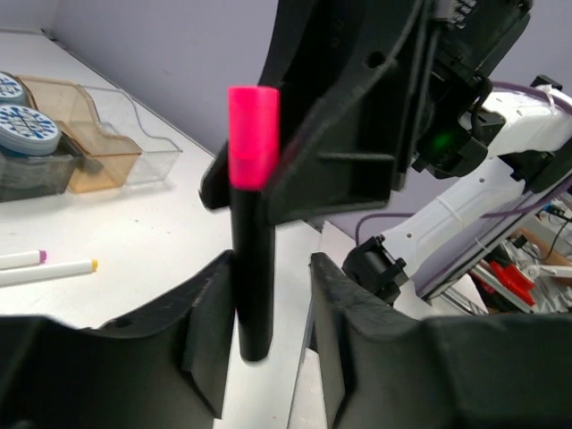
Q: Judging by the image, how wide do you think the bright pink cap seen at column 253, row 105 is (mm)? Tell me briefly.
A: Maybe 16 mm.
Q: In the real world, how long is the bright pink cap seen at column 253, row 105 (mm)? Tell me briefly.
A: 32 mm or so.
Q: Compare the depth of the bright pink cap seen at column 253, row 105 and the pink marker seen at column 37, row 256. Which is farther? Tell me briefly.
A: The pink marker.
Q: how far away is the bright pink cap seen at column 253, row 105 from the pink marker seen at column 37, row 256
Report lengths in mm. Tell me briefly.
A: Close to 339 mm.
